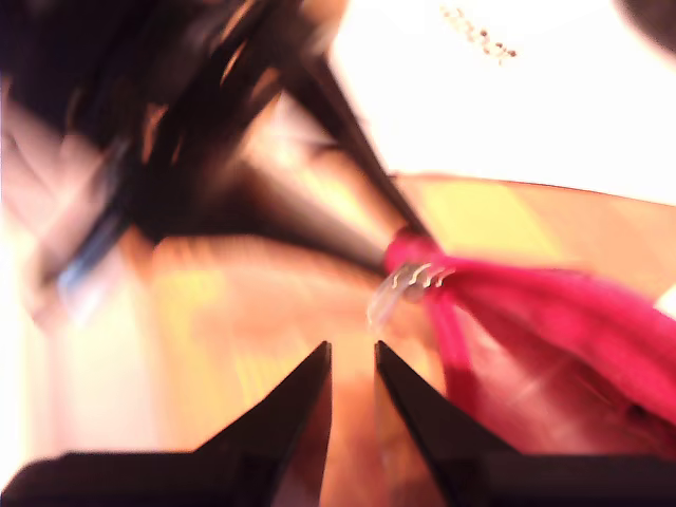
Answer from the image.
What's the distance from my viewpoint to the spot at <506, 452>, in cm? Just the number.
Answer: 7.5
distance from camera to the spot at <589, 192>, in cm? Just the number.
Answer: 25.9
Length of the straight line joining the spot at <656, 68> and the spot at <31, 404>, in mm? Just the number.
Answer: 412
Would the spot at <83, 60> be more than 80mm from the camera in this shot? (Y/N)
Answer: Y
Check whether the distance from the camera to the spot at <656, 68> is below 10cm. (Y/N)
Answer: N
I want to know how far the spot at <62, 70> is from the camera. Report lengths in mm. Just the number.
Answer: 101
